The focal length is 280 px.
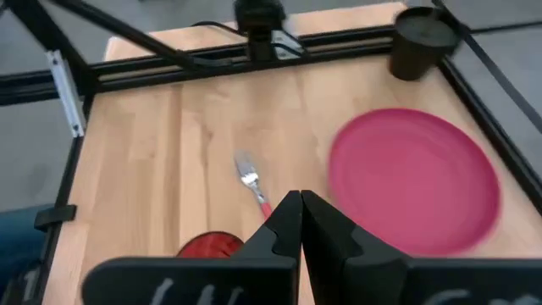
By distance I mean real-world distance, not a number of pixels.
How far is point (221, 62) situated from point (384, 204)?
40.6cm

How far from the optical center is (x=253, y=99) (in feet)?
1.73

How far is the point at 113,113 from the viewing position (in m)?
0.52

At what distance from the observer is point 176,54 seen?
0.52 metres

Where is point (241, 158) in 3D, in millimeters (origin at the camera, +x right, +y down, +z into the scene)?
(-51, 7, 461)

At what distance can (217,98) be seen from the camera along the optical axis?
0.53m

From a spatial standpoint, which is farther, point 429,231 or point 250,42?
point 250,42

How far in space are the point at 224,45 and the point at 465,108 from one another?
48.9cm

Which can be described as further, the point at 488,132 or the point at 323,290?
the point at 488,132

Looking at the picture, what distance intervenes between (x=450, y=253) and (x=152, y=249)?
40.4 centimetres

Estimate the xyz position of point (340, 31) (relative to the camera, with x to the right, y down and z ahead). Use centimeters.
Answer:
(14.9, -26.6, 59.2)

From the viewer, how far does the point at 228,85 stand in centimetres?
55.1

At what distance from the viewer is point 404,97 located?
1.705ft

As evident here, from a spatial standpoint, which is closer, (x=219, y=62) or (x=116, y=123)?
(x=116, y=123)

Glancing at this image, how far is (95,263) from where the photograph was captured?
0.38m

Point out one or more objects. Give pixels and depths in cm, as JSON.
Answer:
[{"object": "plate", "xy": [415, 183], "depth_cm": 42.8}]

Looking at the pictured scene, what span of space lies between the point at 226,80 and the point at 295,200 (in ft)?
1.65

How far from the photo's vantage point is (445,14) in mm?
491
